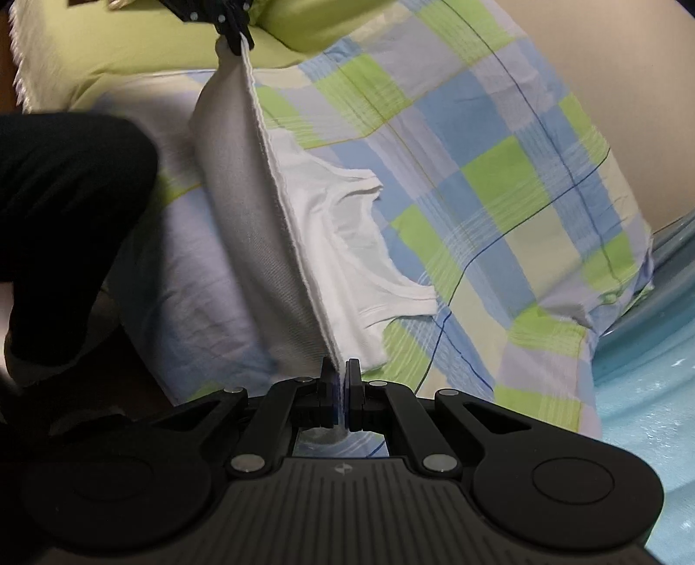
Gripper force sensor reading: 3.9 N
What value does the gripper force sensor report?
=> 3.9 N
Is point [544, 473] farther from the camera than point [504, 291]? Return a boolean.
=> False
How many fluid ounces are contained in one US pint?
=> One US pint contains 16 US fluid ounces.
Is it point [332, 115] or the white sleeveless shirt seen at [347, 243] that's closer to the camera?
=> The white sleeveless shirt seen at [347, 243].
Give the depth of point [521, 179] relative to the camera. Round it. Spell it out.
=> Twenty-five inches.
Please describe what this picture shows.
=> A black gripper holds the edge of a pale sleeveless garment that lies on a blue, green and white checked cloth, while a leg in dark trousers is visible at the left.
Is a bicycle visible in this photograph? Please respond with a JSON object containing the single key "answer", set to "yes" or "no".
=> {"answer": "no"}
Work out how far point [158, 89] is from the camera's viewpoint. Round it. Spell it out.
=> Thirteen inches.
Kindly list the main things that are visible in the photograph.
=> Gripper, sleeveless garment, checked cloth, dark-trousered leg, shiny light-blue material
